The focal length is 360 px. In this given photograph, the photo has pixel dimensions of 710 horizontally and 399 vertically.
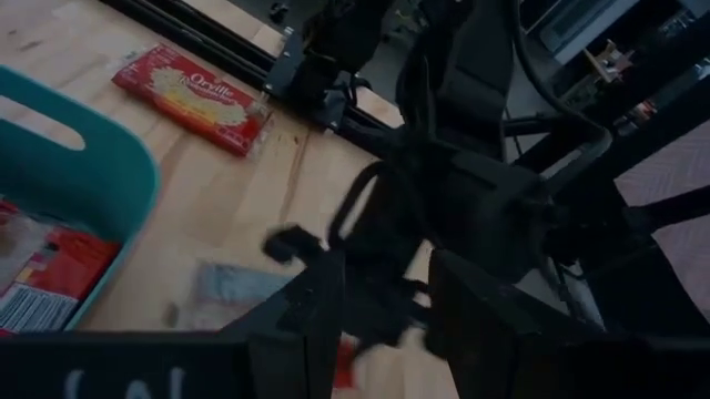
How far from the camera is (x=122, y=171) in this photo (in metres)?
0.251

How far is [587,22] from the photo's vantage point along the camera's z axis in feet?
17.749

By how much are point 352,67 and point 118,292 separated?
1.222ft

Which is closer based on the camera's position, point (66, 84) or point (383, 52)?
point (66, 84)

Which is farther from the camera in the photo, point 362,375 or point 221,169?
point 221,169

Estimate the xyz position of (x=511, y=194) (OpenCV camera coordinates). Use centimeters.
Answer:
(8.7, -0.5, 20.2)

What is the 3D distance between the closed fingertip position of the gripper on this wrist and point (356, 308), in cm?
12.4

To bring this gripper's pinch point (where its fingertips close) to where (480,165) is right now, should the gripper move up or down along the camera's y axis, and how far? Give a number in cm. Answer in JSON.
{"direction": "up", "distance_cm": 4.1}

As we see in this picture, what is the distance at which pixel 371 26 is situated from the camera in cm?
44.0

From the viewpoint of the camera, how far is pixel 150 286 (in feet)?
0.998

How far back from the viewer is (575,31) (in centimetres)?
554.8

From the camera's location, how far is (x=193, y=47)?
0.499 metres

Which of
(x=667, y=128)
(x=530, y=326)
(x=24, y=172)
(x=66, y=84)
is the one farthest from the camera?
(x=667, y=128)

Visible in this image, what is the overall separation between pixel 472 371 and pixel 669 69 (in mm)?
558

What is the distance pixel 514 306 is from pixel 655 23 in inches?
239.54

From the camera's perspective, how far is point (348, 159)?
560mm

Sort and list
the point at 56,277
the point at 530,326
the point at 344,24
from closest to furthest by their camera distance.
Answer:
the point at 530,326 → the point at 56,277 → the point at 344,24

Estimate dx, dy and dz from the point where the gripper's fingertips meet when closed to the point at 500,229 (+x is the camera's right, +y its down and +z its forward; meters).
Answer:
(0.070, -0.004, 0.090)

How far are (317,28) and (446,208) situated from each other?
34.7 centimetres

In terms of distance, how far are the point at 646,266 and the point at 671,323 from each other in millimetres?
385

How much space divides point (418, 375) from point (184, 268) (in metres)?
0.276

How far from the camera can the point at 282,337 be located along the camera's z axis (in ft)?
0.186

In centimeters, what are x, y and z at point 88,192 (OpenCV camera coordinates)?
(-20.4, -0.8, 27.0)

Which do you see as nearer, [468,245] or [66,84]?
[468,245]

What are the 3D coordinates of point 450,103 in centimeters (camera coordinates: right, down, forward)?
(6.1, -6.5, 23.5)

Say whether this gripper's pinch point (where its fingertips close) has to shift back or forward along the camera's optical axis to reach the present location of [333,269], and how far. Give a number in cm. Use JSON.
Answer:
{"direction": "back", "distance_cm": 2.2}

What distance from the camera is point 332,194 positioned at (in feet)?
1.620
